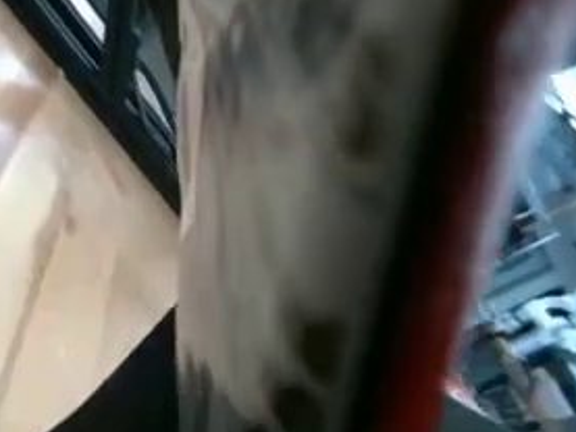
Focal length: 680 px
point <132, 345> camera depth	0.37 meters
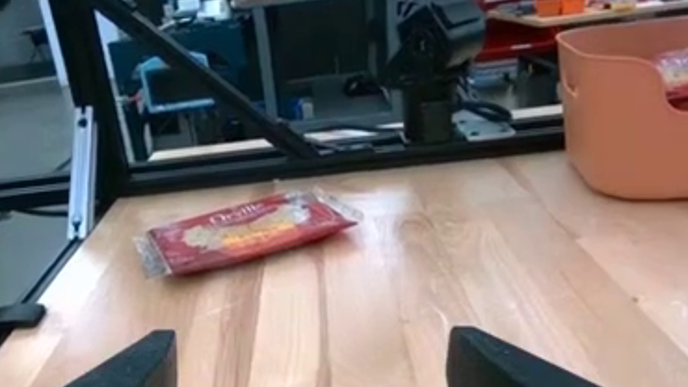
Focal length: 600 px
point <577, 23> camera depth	2.79 meters
